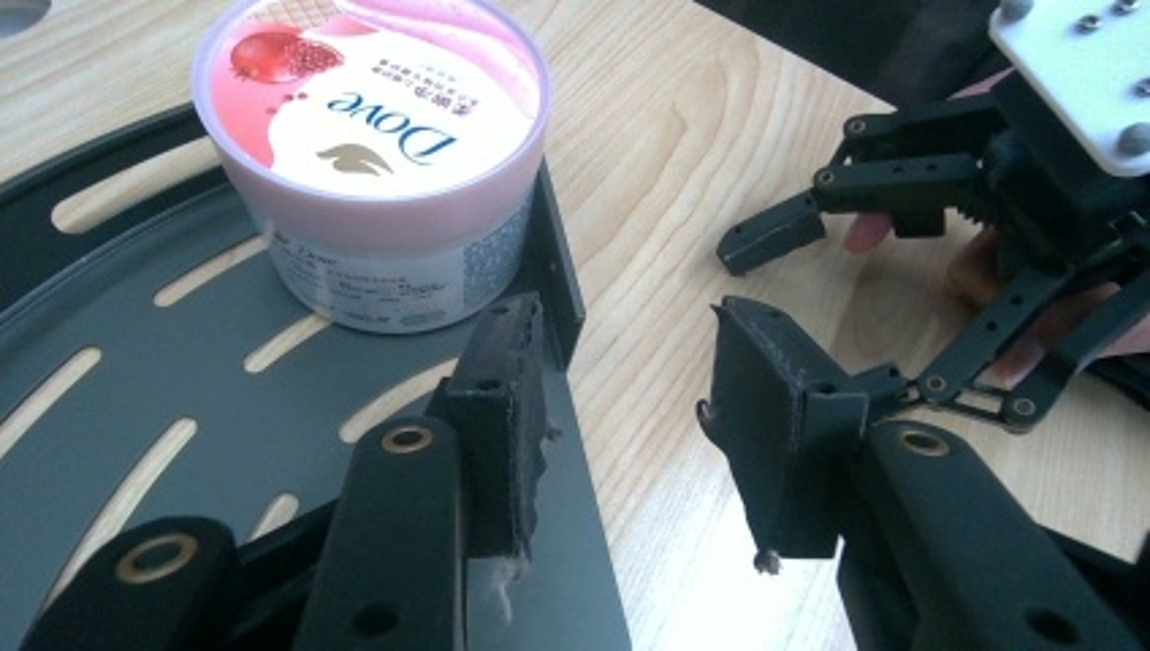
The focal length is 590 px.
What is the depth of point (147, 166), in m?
0.208
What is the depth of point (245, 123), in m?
0.149
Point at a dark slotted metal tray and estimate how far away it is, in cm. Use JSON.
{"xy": [188, 427], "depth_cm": 17.7}
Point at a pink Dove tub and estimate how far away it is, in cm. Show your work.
Location: (372, 101)
Endpoints: (223, 166), (538, 166)
Apparent size = 538 - 223 = 315 px
Physical size ≈ 8.3 cm
Depth = focal length · physical size / apparent size = 590 · 8.3 / 315 = 15.5 cm
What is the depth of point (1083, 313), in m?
0.176
